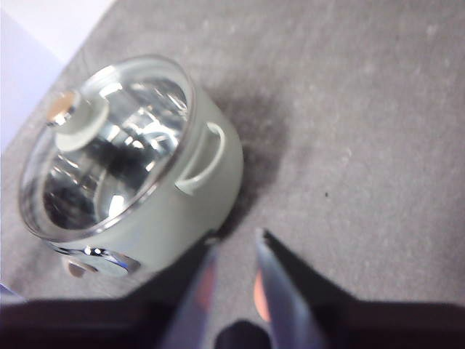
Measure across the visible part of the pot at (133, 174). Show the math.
Actual size: about 22.6 cm
Endpoints: (38, 236), (215, 105)
Size in pixels = sqrt((215 - 38)^2 + (236 - 105)^2) = 220 px
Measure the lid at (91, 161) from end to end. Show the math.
Actual size: about 23.2 cm
Endpoints: (37, 234), (168, 60)
Size in pixels = sqrt((168 - 37)^2 + (234 - 60)^2) = 218 px
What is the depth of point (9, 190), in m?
0.677
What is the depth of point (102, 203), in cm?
43.3
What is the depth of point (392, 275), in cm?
29.8
